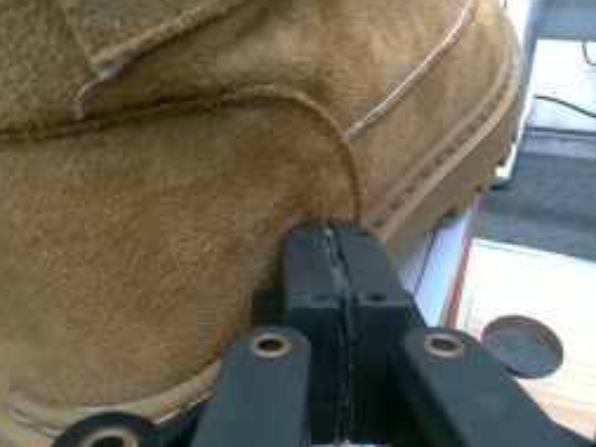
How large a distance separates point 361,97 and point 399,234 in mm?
45

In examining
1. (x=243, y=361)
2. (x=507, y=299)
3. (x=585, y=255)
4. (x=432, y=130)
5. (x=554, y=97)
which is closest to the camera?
(x=243, y=361)

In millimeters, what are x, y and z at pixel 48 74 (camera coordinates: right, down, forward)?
(-42, -25, 86)

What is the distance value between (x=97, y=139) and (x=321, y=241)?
0.153ft

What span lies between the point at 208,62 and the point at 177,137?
1.6 centimetres

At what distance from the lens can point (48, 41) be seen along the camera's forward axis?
8.4cm

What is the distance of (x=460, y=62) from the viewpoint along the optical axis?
164 millimetres

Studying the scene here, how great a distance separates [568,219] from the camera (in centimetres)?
128.3

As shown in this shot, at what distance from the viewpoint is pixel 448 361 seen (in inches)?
2.67

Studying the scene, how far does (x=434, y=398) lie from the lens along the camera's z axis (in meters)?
0.062

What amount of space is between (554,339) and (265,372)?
0.331 metres

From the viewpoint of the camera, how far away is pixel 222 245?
0.117 m

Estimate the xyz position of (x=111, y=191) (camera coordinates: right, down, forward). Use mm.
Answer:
(-37, -6, 99)

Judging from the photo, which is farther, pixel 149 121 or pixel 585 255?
pixel 585 255

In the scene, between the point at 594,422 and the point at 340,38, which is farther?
the point at 594,422

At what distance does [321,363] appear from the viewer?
0.080m

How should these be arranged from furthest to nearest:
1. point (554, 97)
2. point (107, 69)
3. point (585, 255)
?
point (554, 97), point (585, 255), point (107, 69)

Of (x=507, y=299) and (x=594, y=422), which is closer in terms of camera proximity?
(x=594, y=422)

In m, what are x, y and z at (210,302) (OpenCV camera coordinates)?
(-0.018, 0.016, 0.104)

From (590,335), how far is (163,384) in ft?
1.074

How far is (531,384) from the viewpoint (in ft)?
1.042

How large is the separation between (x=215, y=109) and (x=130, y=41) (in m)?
0.022

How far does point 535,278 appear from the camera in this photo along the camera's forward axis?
37.8 centimetres
